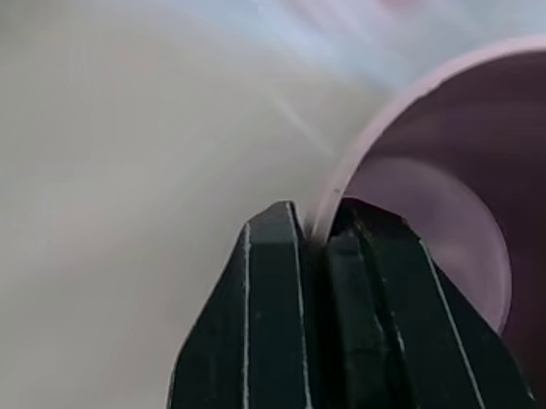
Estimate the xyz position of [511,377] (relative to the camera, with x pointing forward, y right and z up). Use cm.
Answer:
(6.2, 2.3, -1.7)

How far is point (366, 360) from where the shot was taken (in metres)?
0.06

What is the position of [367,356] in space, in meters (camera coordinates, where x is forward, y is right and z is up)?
(0.063, 0.009, -0.015)

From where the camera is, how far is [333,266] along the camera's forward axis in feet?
0.24

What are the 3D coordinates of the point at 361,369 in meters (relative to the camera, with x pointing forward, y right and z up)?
(0.062, 0.009, -0.016)

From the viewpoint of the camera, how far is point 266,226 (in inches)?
3.07

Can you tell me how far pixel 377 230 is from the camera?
0.08m

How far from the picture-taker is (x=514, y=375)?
0.06 metres

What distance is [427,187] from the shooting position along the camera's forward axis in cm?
14.4

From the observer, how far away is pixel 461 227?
144mm

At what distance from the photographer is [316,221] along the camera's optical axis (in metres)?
0.08

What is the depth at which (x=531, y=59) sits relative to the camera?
0.261 ft
